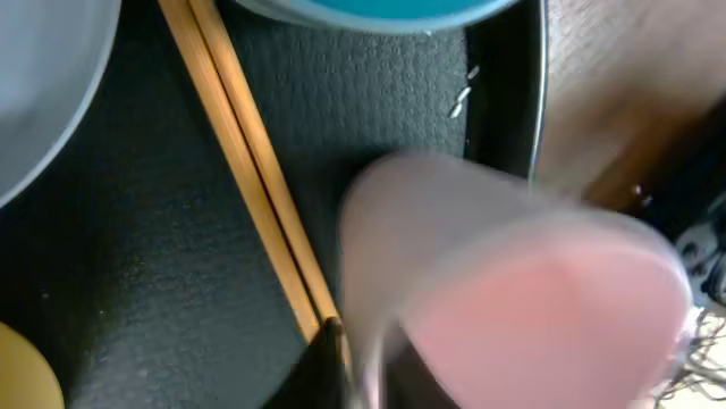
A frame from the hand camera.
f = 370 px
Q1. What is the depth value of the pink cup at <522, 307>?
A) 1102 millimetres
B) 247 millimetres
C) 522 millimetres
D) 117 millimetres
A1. D

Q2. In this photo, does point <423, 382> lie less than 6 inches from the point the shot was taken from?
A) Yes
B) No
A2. A

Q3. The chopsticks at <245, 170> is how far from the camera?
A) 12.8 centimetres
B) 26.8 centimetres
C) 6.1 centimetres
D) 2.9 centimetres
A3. A

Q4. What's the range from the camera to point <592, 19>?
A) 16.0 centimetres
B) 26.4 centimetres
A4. A

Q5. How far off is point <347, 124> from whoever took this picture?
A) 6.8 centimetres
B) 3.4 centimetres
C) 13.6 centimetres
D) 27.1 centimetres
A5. C

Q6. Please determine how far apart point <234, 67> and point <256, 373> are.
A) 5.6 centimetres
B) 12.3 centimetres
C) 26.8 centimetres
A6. B

